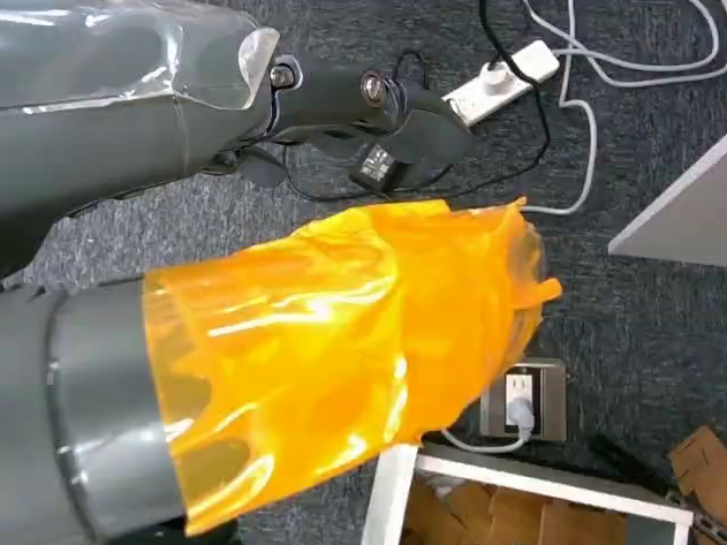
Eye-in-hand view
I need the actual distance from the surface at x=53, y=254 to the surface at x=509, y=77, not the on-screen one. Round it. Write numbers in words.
Sixty-four centimetres
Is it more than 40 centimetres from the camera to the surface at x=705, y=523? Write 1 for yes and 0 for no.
1
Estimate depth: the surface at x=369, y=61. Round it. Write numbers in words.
Seventy centimetres
